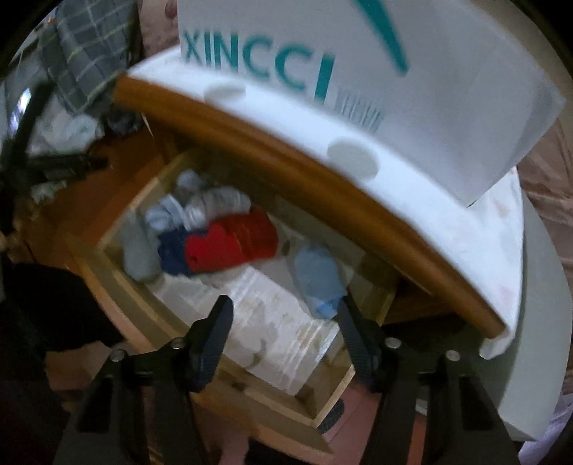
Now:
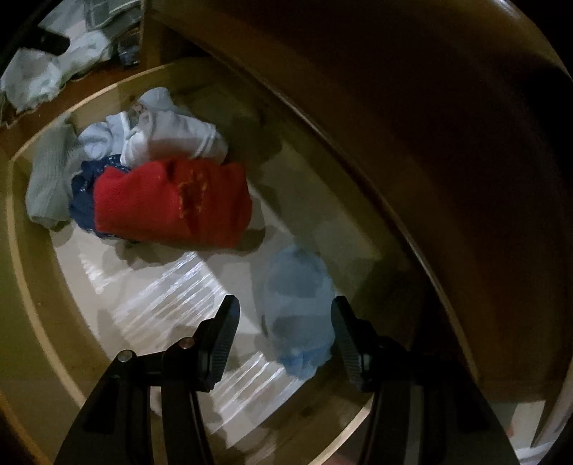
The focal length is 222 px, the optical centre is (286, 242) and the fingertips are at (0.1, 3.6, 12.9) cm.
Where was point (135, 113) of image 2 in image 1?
[180, 194]
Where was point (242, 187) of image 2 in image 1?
[267, 223]
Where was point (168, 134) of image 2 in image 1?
[214, 206]
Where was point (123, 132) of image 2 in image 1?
[177, 209]
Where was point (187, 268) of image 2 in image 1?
[249, 277]
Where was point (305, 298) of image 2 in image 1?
[322, 272]
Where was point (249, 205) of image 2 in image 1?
[275, 231]
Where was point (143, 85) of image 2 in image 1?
[176, 173]
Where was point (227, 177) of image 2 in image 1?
[257, 220]
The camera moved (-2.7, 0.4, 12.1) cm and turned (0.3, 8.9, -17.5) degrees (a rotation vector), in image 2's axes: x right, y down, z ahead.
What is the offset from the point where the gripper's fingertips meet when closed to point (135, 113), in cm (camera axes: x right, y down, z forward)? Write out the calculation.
Match in image 1: (180, 194)
Lens distortion: too large to triangulate
Depth by eye ≈ 14.8 cm
Right of the camera ≈ -14.4 cm
Down from the camera ≈ -12.4 cm
From the fingertips = (right, down, depth) − fingertips = (-14.4, -12.4, 14.8) − (0.1, 3.6, 12.9) = (-14.5, -16.0, 1.9) cm
If I closed now, would that point be between the fingertips? no
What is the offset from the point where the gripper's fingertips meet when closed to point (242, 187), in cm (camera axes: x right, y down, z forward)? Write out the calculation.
Match in image 1: (267, 223)
Lens distortion: too large to triangulate
Depth by eye ≈ 16.7 cm
Right of the camera ≈ -3.4 cm
Down from the camera ≈ -4.3 cm
From the fingertips = (right, down, depth) − fingertips = (-3.4, -4.3, 16.7) − (0.1, 3.6, 12.9) = (-3.5, -7.9, 3.8) cm
If I closed now, would that point be between the fingertips? no
